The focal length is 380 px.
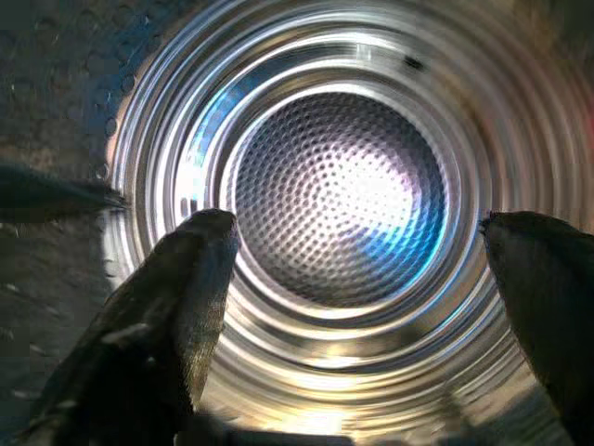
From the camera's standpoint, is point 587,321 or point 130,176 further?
point 130,176

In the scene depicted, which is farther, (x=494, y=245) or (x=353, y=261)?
(x=353, y=261)

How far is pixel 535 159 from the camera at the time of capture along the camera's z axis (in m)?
0.459

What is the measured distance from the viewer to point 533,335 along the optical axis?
7.7 centimetres

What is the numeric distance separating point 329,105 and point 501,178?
244 mm

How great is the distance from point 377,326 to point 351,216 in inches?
5.88

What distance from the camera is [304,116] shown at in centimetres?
50.9

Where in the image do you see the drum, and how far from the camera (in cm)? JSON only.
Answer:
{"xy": [333, 185], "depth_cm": 51.4}

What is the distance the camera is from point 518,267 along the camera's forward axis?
81mm

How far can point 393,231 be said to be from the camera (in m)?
0.506

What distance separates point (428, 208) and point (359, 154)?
0.117 metres

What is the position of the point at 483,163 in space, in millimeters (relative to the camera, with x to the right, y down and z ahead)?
(242, -70, 488)

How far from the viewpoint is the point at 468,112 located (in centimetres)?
48.3

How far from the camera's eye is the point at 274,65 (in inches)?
19.88

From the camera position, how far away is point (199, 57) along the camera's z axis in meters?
0.483

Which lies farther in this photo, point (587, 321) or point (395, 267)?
point (395, 267)

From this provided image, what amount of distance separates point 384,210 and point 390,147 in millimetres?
86

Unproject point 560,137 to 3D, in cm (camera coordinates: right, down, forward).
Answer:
(30.8, -9.5, 43.8)
